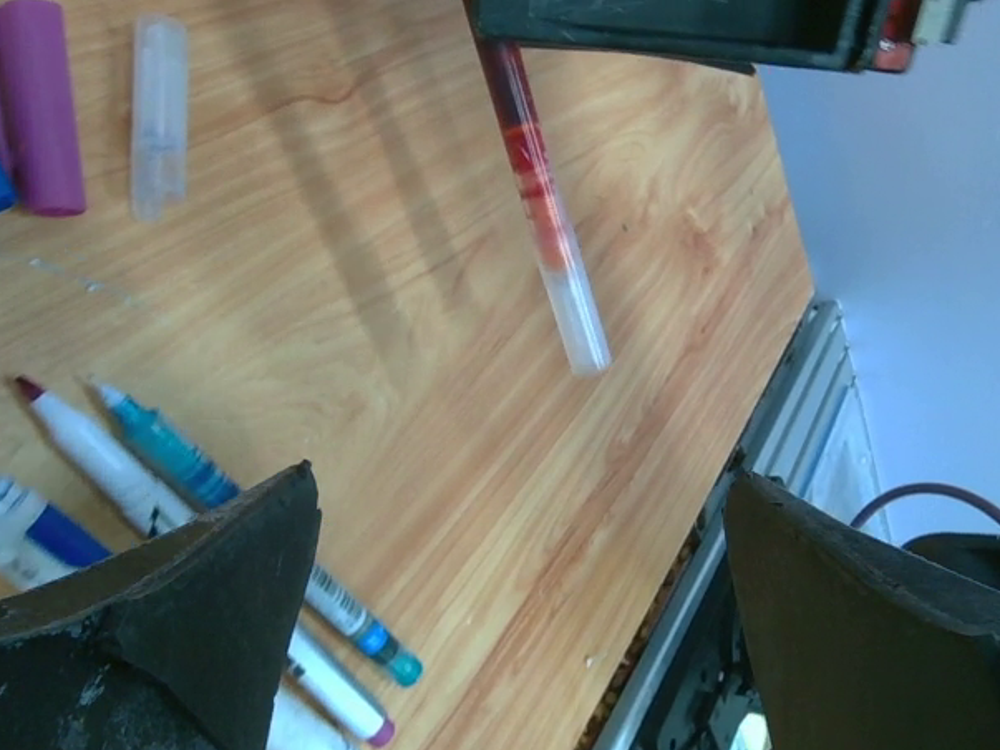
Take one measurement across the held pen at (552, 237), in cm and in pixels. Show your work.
Actual size ≈ 8.1 cm
Edges: (495, 44), (593, 372)
Size in pixels = √((593 − 495)² + (372 − 44)²) = 342 px
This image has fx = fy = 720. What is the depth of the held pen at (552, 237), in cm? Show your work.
Depth = focal length × actual size / size in pixels = 720 × 8.1 / 342 = 17.1 cm
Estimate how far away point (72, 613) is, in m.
0.07
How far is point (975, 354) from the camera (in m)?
0.56
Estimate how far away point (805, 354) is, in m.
0.54
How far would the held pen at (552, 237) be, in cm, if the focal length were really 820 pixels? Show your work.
Depth = focal length × actual size / size in pixels = 820 × 8.1 / 342 = 19.4 cm
